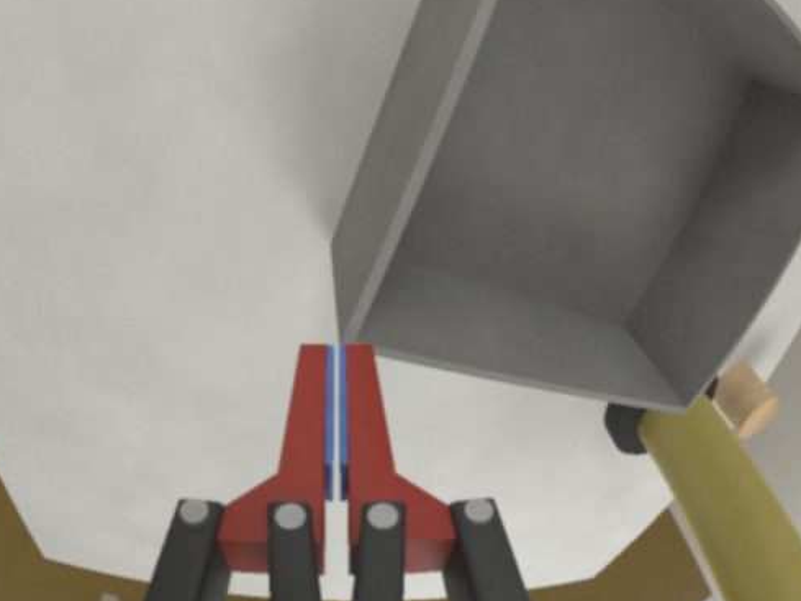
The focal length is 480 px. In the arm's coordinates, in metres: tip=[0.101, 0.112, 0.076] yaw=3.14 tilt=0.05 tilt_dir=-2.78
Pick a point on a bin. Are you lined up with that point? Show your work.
Bin: at (585, 153)
Where the gripper would land: (323, 199)
Error right in the picture ≈ 0.117 m
Error up in the picture ≈ 0.024 m
Picture right, in the arm's axes = (cos(yaw), sin(yaw)) = (cos(3.14), sin(3.14)) = (-1.000, 0.002)
Picture up, in the arm's axes = (-sin(yaw), cos(yaw)) = (-0.002, -1.000)
Move = error right * picture right + error up * picture up = 0.117 * (-1.000, 0.002) + 0.024 * (-0.002, -1.000) = (-0.117, -0.024) m
New position = tip + move = (0.101, 0.112) + (-0.117, -0.024) = (-0.016, 0.088) m
Distance to move = sqrt((-0.117)^2 + (-0.024)^2) = 0.119 m
Lined up (within 0.02 m)? 0.119 >= 0.02, so no
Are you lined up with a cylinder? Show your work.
Cylinder: at (744, 400)
Where the gripper would land: (323, 199)
Error right in the picture ≈ 0.300 m
Error up in the picture ≈ -0.133 m
Picture right, in the arm's axes = (cos(yaw), sin(yaw)) = (cos(3.14), sin(3.14)) = (-1.000, 0.002)
Picture up, in the arm's axes = (-sin(yaw), cos(yaw)) = (-0.002, -1.000)
Move = error right * picture right + error up * picture up = 0.300 * (-1.000, 0.002) + (-0.133) * (-0.002, -1.000) = (-0.300, 0.134) m
New position = tip + move = (0.101, 0.112) + (-0.300, 0.134) = (-0.199, 0.246) m
Distance to move = sqrt((-0.300)^2 + 0.134^2) = 0.329 m
Lined up (within 0.02 m)? 0.329 >= 0.02, so no
